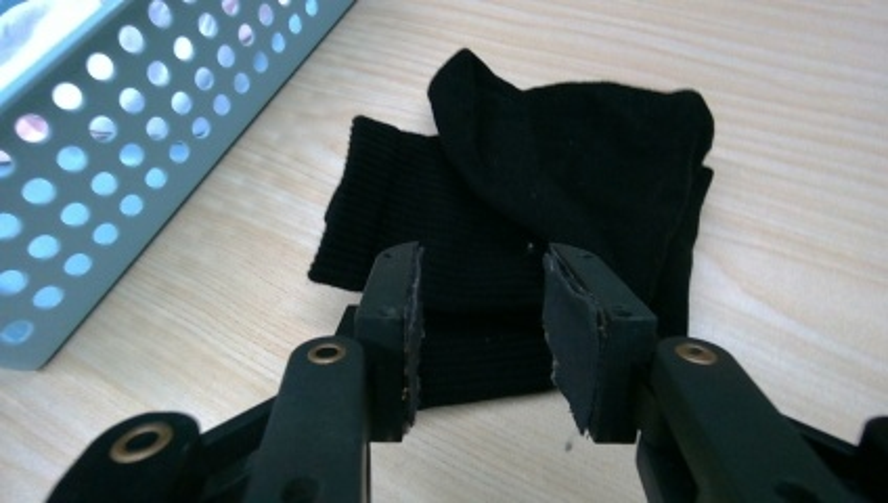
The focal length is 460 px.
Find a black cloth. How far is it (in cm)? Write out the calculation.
Location: (562, 162)
Opposite edges: (330, 207), (689, 271)
Span in pixels = sqrt((689 - 330)**2 + (271 - 207)**2) = 365 px
Actual span ~ 13.8 cm
Depth = focal length * actual span / span in pixels = 460 * 13.8 / 365 = 17.4 cm
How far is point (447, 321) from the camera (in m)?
0.17
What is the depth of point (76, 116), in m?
0.15
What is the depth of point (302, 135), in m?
0.23
